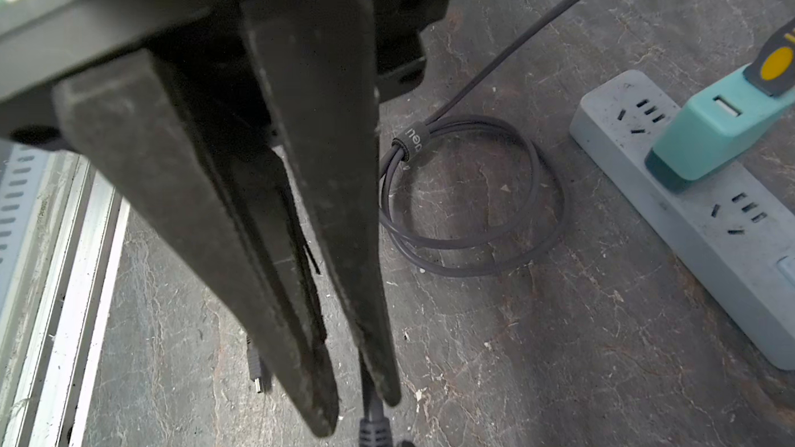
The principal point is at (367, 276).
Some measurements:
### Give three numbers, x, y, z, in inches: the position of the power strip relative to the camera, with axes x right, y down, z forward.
(8.1, 0.6, 7.2)

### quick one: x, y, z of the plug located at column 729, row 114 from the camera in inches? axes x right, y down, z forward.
(6.4, -2.5, 6.7)

